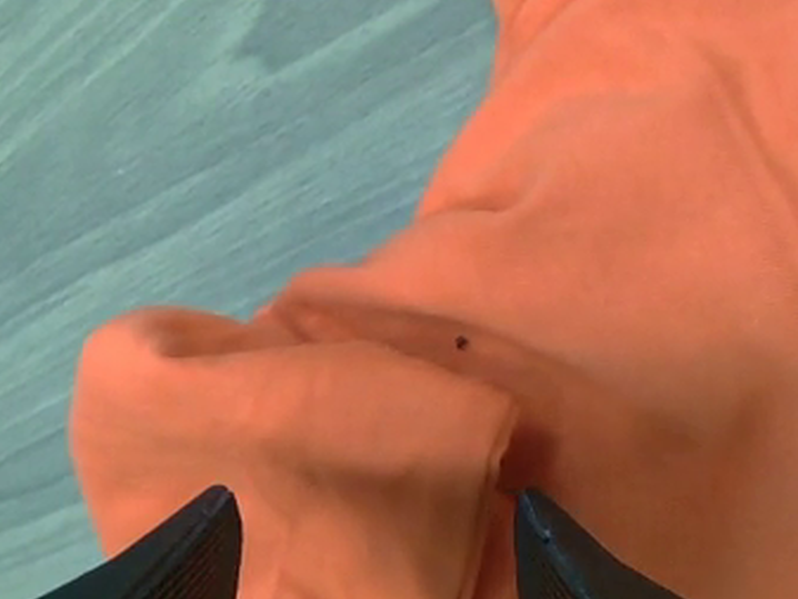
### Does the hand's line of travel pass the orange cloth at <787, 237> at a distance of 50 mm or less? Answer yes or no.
no

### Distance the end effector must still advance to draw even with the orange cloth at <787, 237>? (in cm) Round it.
2 cm

